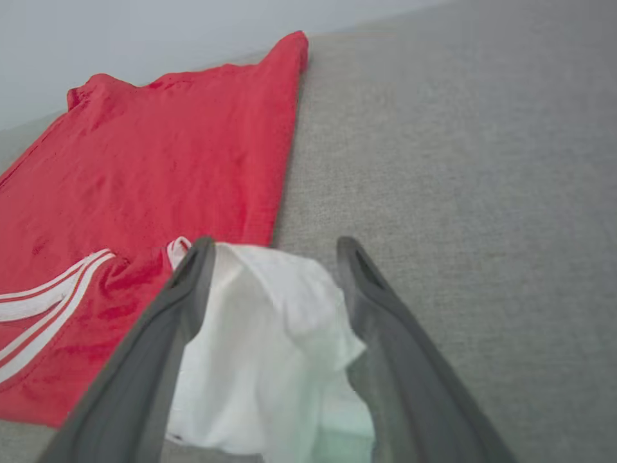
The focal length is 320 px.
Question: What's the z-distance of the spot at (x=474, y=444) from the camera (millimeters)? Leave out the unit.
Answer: 56

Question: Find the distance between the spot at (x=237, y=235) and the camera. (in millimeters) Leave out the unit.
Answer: 180

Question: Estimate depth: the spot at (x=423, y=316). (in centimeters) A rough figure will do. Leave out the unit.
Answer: 14

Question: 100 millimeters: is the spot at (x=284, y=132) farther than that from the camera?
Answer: yes

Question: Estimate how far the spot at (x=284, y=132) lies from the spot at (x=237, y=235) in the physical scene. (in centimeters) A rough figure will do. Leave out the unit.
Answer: 9

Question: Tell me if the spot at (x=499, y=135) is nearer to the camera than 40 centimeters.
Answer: yes

